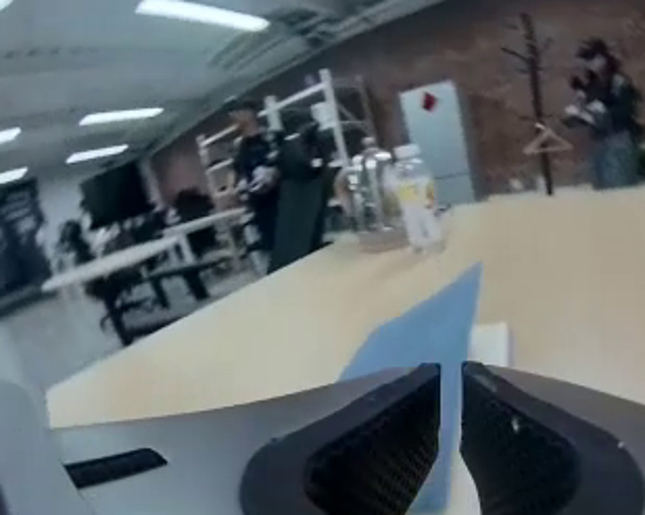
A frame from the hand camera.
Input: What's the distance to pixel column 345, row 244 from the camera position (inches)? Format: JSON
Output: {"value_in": 30.9}
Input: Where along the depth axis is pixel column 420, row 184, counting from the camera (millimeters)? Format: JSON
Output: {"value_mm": 498}
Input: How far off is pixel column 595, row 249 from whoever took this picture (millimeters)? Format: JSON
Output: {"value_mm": 333}
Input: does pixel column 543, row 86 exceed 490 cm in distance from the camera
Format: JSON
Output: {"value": false}
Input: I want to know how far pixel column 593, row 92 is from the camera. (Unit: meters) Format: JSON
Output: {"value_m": 1.383}
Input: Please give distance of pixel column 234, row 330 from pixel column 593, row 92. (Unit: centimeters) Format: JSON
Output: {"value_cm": 238.9}
